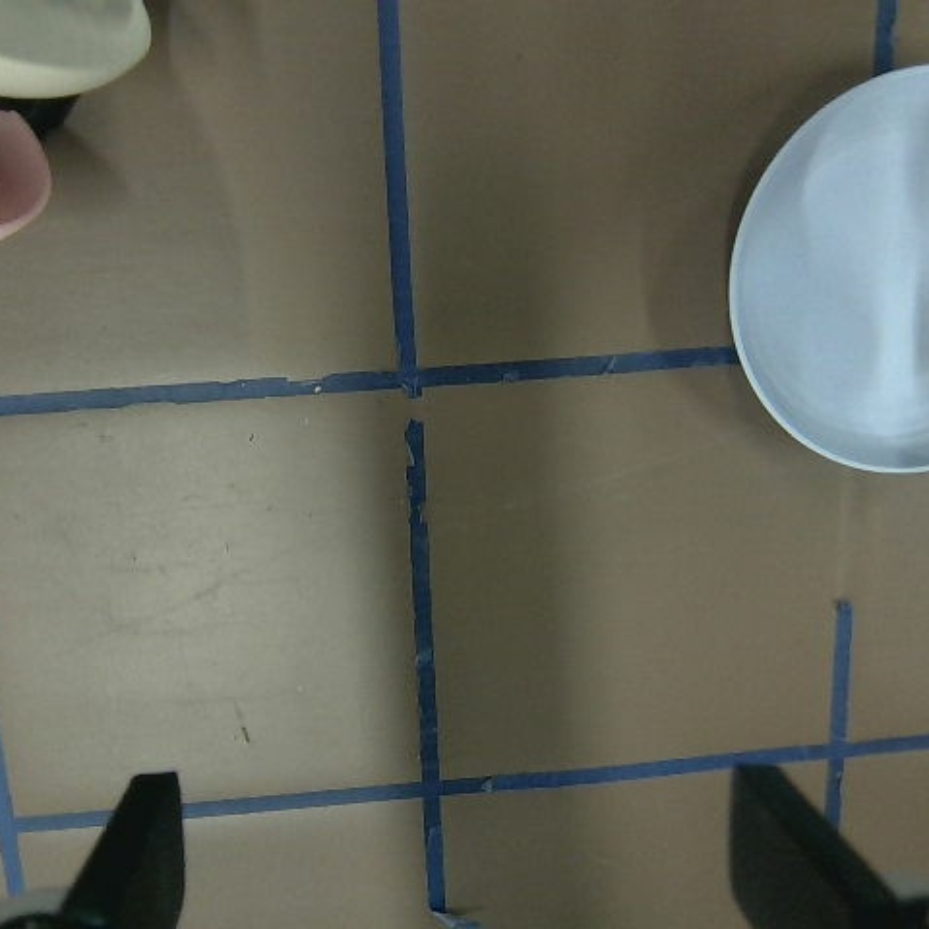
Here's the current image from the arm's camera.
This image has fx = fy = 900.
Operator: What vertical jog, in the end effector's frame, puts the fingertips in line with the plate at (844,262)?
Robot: up by 5.2 inches
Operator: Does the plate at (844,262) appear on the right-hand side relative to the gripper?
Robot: yes
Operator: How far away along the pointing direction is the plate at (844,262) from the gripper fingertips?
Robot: 12.7 inches
